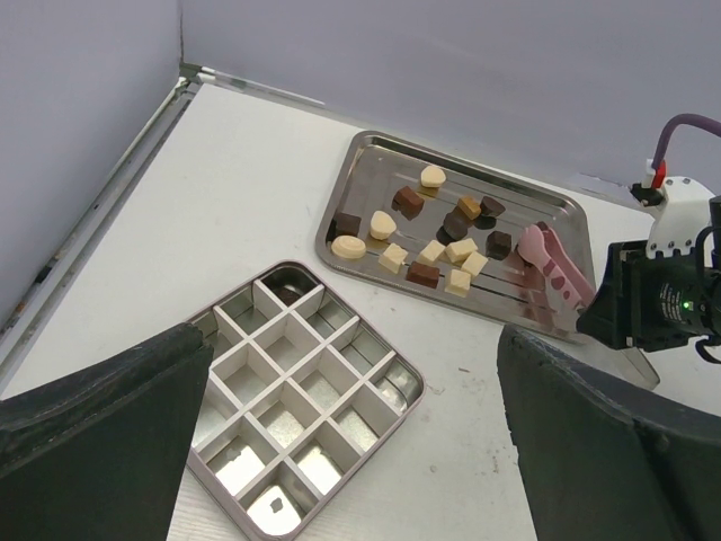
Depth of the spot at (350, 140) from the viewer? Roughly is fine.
678 mm

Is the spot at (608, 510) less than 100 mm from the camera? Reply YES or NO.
YES

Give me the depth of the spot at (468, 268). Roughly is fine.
568 mm

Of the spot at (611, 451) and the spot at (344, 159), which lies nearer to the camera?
The spot at (611, 451)

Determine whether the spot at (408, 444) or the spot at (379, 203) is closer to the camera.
The spot at (408, 444)

